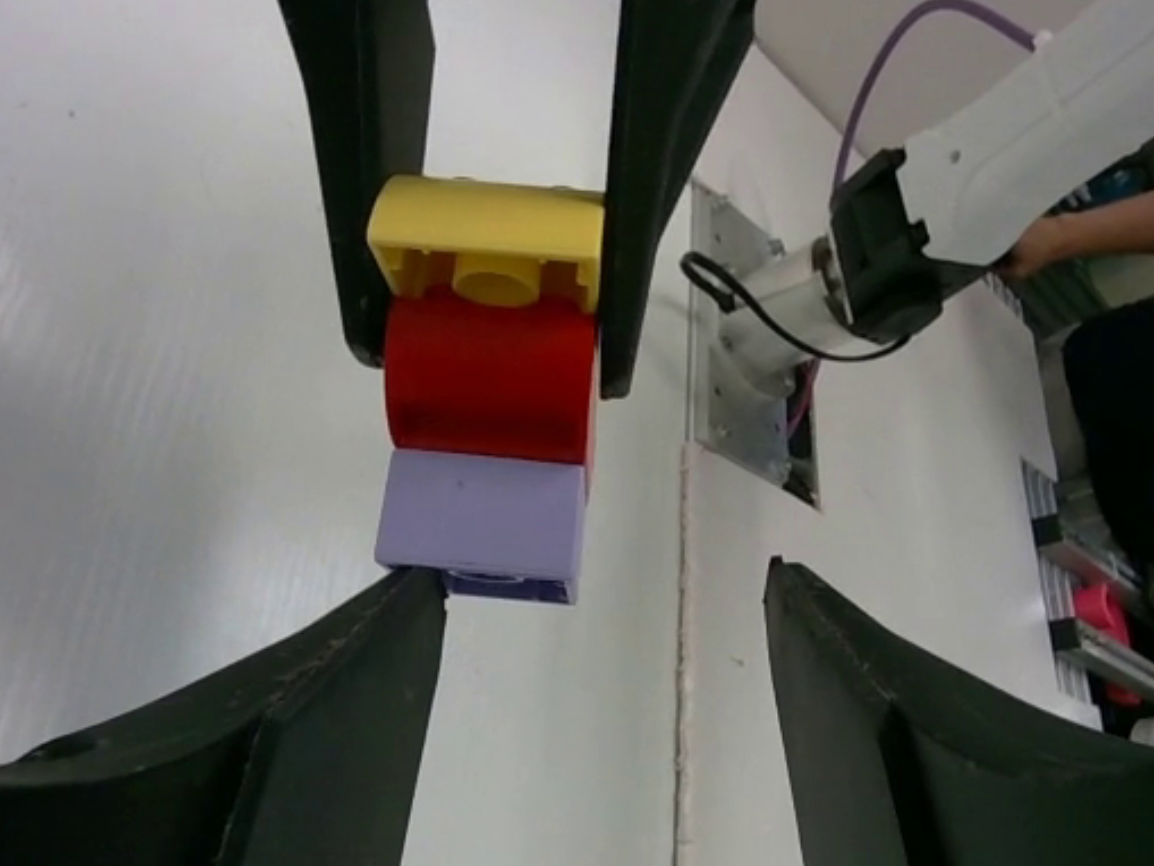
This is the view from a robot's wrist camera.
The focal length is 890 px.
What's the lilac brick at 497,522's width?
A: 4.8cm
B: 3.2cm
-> B
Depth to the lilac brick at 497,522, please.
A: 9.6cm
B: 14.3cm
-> B
